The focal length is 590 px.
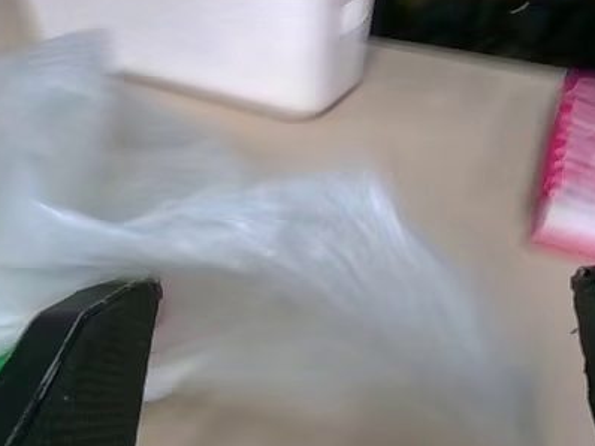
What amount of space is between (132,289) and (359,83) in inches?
15.24

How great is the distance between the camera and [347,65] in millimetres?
376

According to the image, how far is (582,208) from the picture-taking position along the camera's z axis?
0.27m

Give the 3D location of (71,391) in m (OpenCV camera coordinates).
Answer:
(-0.026, 0.019, 0.067)

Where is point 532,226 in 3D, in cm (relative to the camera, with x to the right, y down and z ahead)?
(11.5, 0.2, 28.5)

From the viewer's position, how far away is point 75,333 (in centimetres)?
7.1

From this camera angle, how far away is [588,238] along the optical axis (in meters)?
0.27

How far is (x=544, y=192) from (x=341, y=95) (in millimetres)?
156

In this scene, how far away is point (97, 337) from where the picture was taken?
75 mm

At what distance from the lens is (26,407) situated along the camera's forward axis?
0.06 metres

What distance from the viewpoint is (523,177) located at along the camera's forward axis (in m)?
0.33

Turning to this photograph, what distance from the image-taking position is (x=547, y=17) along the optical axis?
89.5 centimetres

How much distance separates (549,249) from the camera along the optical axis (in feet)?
0.90

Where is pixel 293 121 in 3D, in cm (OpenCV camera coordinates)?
(-0.2, -6.6, 38.9)

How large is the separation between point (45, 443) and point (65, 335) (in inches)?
0.53
